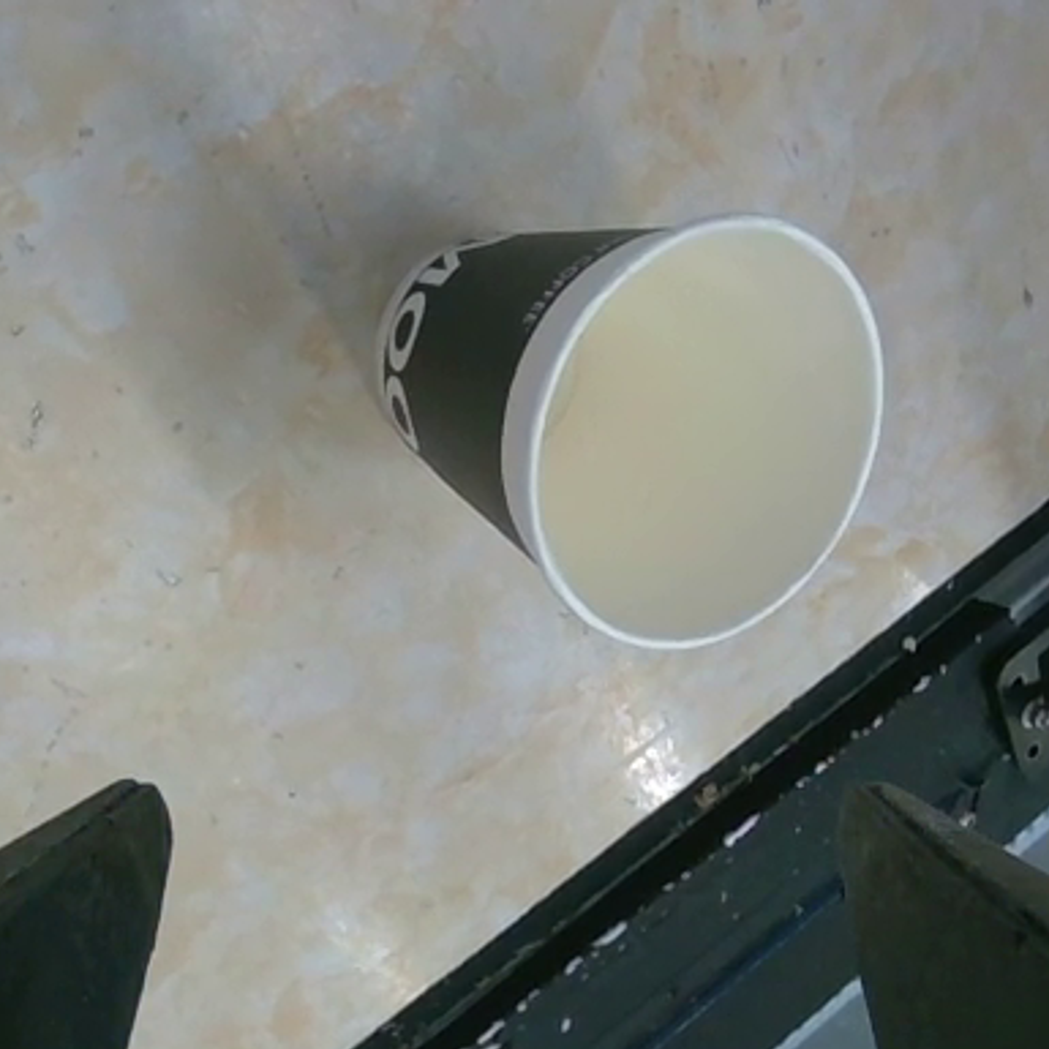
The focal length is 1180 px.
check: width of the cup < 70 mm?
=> No
